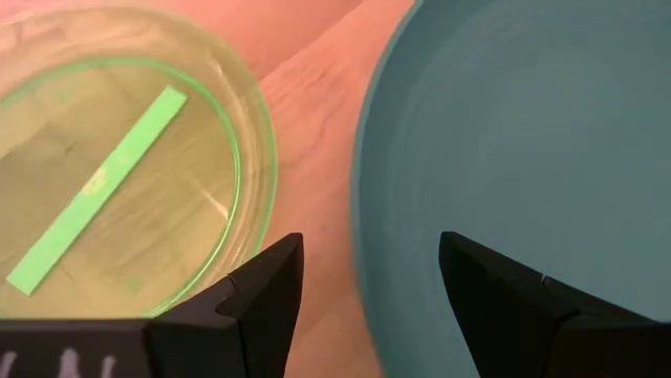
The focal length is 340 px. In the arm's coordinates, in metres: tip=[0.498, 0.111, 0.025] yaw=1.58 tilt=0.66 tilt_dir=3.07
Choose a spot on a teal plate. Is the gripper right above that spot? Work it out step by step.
Teal plate: at (514, 151)
Going straight down, the gripper lands at: (359, 260)
Offset right in the image: about 0.069 m
Offset up in the image: about 0.047 m
Image right, in the arm's axes = (cos(yaw), sin(yaw)) = (cos(1.58), sin(1.58)) = (-0.009, 1.000)
Image up, in the arm's axes = (-sin(yaw), cos(yaw)) = (-1.000, -0.009)
Move = offset right * image right + offset up * image up = 0.069 * (-0.009, 1.000) + 0.047 * (-1.000, -0.009) = (-0.048, 0.069) m
Goal = tip + move = (0.498, 0.111) + (-0.048, 0.069) = (0.450, 0.180) m
Length of the move = sqrt((-0.048)^2 + 0.069^2) = 0.084 m
Lined up (within 0.02 m)? 0.084 >= 0.02, so no
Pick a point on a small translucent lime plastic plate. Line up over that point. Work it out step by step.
Small translucent lime plastic plate: at (138, 162)
Going straight down, the gripper lands at: (359, 260)
Offset right in the image: about -0.093 m
Offset up in the image: about 0.041 m
Image right, in the arm's axes = (cos(yaw), sin(yaw)) = (cos(1.58), sin(1.58)) = (-0.009, 1.000)
Image up, in the arm's axes = (-sin(yaw), cos(yaw)) = (-1.000, -0.009)
Move = offset right * image right + offset up * image up = -0.093 * (-0.009, 1.000) + 0.041 * (-1.000, -0.009) = (-0.040, -0.093) m
Goal = tip + move = (0.498, 0.111) + (-0.040, -0.093) = (0.458, 0.018) m
Length of the move = sqrt((-0.040)^2 + (-0.093)^2) = 0.101 m
Lined up already (within 0.02 m)? 0.101 >= 0.02, so no
